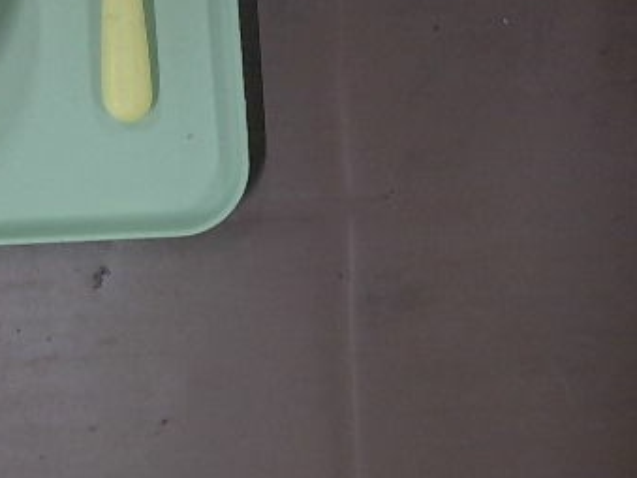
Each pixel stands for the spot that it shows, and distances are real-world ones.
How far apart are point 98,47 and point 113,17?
0.053ft

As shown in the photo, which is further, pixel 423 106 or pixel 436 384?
pixel 436 384

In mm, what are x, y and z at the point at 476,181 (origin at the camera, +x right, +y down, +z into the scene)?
(74, -27, 410)

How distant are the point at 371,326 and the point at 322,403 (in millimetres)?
47

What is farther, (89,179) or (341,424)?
(341,424)

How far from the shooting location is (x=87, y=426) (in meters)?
0.44

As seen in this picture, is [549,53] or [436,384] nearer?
[549,53]

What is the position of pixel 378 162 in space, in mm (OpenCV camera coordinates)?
(28, -35, 406)

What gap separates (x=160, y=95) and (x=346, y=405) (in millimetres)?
177

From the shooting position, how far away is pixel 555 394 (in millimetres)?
438

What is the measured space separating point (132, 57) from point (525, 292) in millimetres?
215

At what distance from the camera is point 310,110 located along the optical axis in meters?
0.40

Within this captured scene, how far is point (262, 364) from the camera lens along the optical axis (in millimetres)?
431

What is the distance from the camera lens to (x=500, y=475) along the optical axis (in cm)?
44.9

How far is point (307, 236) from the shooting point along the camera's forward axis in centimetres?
41.5

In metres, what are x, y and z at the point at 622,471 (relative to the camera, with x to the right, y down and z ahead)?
(0.158, 0.120, 0.450)

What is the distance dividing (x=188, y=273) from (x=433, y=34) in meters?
0.16

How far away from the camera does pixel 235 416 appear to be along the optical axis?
17.25 inches

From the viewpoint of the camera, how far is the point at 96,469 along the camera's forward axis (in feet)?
1.46

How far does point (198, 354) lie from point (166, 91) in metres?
0.13

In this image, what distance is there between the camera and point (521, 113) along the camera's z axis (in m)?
0.40
